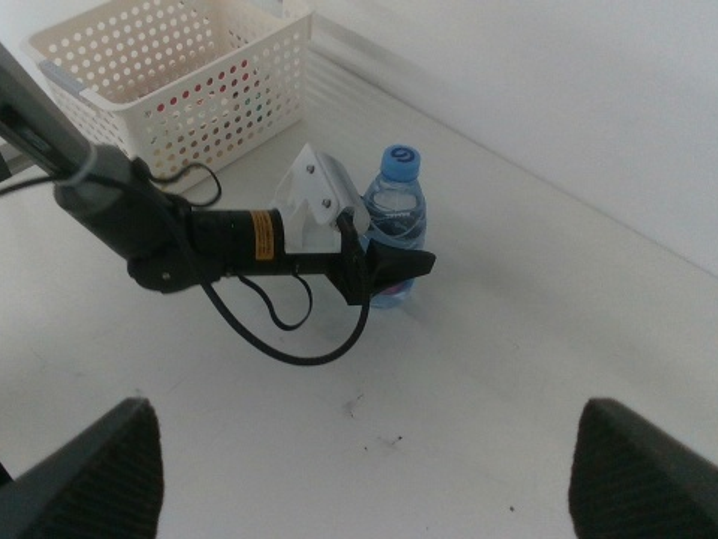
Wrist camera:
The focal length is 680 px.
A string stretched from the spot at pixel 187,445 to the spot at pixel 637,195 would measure 51.7 cm.
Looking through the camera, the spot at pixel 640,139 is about 68.4 cm away.
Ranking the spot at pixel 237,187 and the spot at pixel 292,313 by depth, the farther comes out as the spot at pixel 237,187.
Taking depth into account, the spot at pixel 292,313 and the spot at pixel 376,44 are 41.2 cm apart.
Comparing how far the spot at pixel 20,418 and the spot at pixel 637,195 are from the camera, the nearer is the spot at pixel 20,418.
